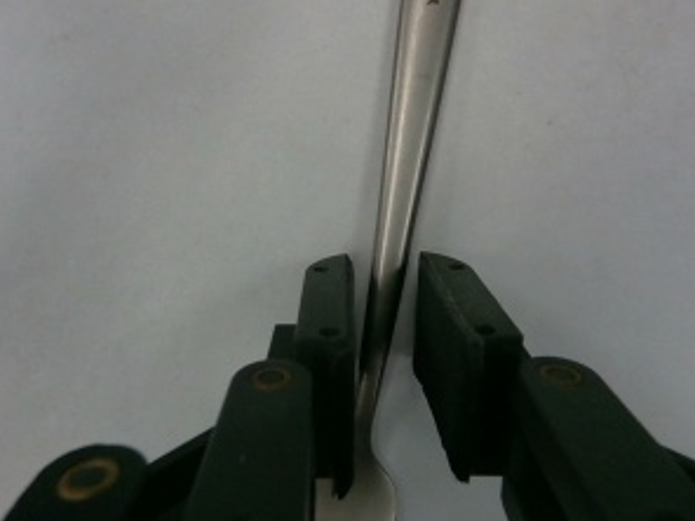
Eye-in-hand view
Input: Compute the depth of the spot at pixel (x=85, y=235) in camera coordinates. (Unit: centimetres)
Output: 10.8 cm
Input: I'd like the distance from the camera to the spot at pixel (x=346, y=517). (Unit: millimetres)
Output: 101 mm
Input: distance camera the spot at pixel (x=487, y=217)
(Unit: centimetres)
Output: 10.9 cm
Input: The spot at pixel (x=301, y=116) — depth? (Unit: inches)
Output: 4.2 in
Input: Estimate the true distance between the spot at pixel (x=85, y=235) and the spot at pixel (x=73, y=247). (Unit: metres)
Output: 0.004 m
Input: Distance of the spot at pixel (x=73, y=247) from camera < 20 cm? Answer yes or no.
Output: yes
